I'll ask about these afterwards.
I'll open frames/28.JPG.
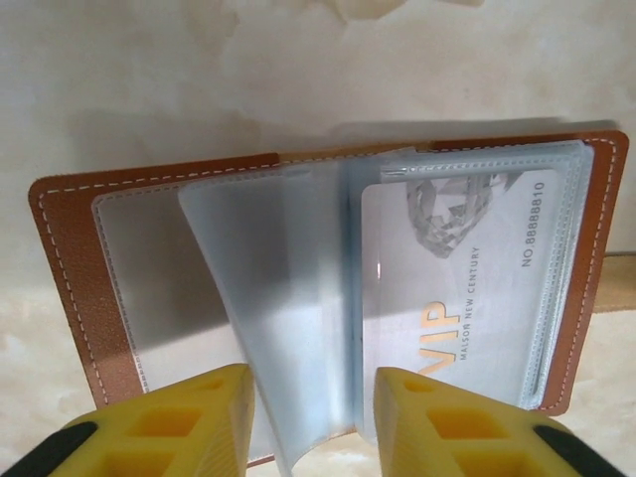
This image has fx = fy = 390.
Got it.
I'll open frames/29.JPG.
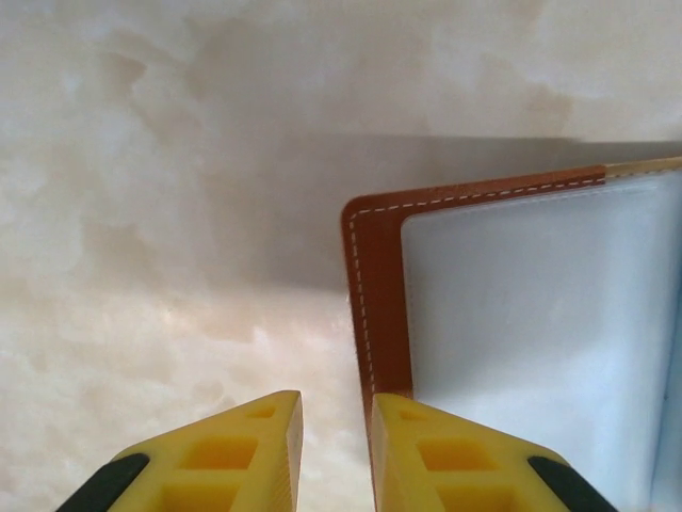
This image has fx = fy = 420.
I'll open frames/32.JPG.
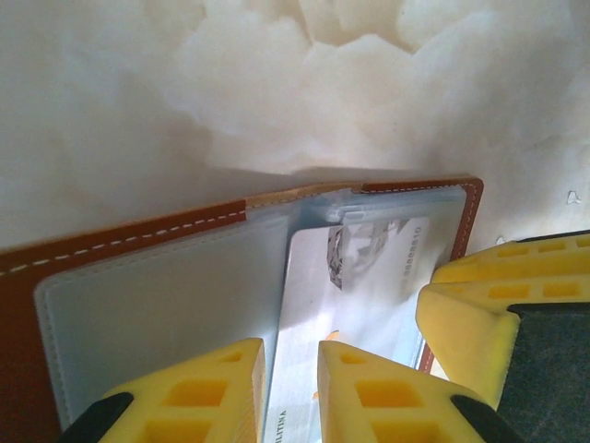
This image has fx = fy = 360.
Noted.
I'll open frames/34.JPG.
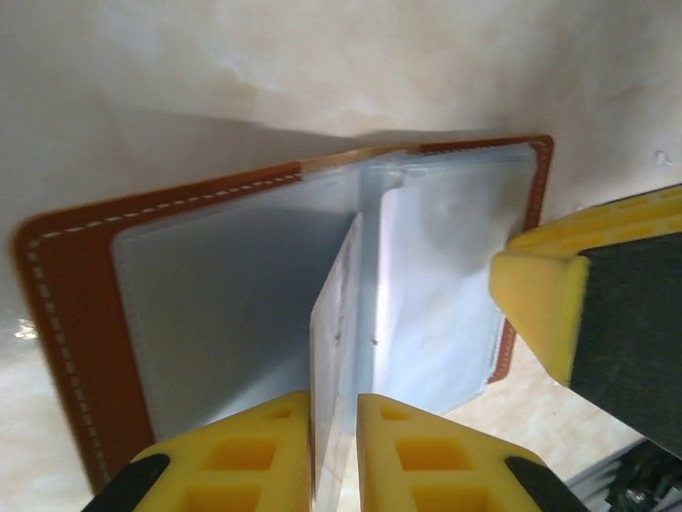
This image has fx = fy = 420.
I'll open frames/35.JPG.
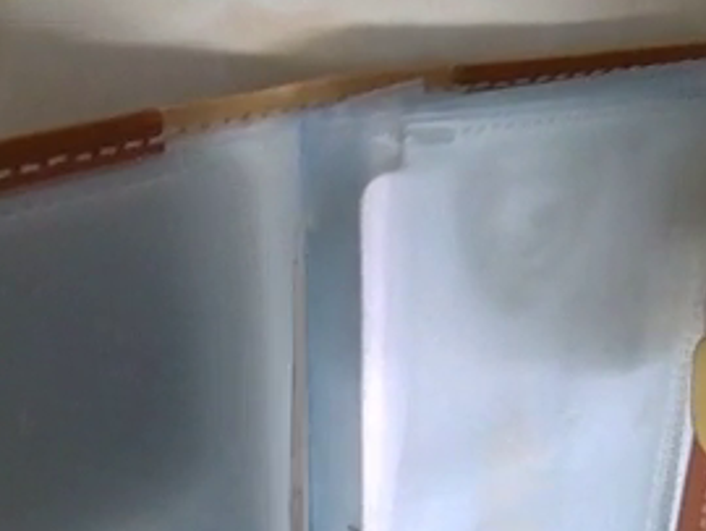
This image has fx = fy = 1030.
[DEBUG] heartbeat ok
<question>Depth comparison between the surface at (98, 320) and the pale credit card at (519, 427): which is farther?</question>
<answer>pale credit card at (519, 427)</answer>
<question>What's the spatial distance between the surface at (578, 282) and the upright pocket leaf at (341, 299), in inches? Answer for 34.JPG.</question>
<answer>2.4</answer>
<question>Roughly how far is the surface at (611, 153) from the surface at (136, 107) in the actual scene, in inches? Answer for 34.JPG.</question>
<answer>6.8</answer>
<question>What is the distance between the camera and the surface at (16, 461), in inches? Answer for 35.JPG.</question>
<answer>4.6</answer>
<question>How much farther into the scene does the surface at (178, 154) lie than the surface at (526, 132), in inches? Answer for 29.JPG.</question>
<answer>0.8</answer>
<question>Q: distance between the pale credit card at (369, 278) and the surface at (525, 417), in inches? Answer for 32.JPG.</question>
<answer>2.1</answer>
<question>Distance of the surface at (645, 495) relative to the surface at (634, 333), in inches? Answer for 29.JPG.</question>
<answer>1.8</answer>
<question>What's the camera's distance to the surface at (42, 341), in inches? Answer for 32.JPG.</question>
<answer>3.1</answer>
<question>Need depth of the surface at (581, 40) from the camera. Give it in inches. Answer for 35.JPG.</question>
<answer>5.7</answer>
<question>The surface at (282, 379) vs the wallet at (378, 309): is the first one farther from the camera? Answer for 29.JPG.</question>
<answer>Yes</answer>
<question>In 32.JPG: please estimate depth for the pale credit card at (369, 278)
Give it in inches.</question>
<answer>4.6</answer>
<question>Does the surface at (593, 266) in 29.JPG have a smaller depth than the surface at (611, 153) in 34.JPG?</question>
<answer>Yes</answer>
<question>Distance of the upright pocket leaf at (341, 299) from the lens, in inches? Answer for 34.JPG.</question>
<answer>4.7</answer>
